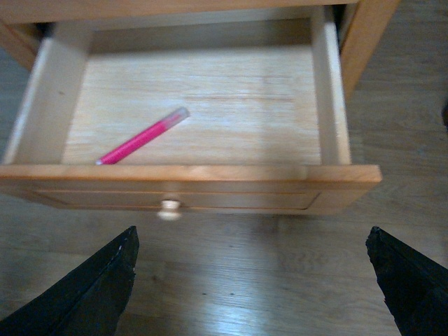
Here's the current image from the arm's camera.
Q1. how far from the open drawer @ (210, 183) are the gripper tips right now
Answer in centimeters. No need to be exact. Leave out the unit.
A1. 14

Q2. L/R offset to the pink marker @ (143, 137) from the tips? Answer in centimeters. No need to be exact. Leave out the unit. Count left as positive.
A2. 11

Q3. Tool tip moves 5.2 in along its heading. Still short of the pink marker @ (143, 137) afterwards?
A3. Yes

